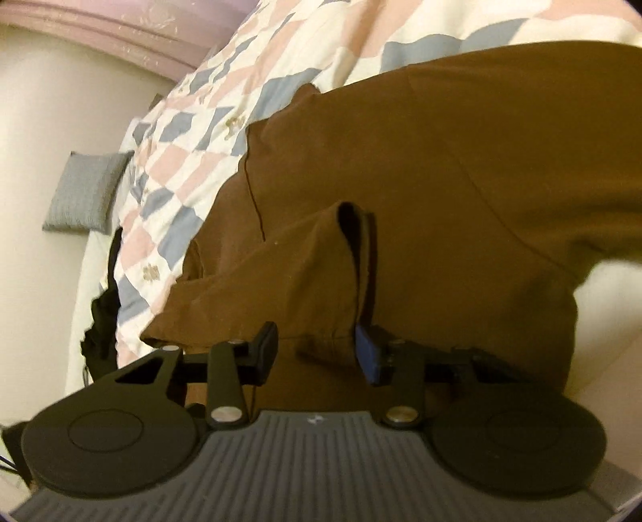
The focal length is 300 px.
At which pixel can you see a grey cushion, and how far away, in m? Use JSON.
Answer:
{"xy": [84, 193], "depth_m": 0.983}

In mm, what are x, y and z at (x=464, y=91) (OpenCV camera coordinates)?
(82, -97, 135)

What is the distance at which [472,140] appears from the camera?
0.132 meters

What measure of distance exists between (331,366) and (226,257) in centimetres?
19.2

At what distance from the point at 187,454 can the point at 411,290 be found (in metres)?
0.125

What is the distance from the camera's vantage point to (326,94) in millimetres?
222

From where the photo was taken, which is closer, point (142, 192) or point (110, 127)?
point (142, 192)

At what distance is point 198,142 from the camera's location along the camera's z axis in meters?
0.619

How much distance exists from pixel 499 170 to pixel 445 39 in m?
0.132

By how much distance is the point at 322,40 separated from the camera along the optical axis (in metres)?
0.287

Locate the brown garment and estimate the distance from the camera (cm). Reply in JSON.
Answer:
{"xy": [441, 181], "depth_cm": 14.4}

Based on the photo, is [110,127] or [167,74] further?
[167,74]

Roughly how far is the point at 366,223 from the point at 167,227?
1.680ft

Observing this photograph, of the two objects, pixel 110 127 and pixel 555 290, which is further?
pixel 110 127

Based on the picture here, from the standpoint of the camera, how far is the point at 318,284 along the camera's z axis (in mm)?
170

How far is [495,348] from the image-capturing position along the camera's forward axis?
0.106 metres

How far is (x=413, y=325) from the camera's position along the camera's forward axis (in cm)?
13.9

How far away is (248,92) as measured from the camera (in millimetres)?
441

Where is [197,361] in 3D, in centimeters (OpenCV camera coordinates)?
(-3.9, 3.1, 8.6)
